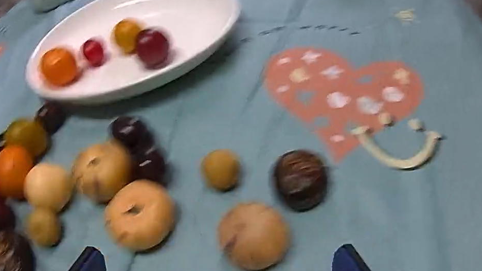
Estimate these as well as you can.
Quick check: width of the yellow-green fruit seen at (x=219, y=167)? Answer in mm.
26
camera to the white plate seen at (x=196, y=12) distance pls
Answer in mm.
363
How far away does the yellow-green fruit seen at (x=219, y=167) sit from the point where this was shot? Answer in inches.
8.2
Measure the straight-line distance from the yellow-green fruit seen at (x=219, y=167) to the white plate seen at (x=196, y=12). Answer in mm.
248
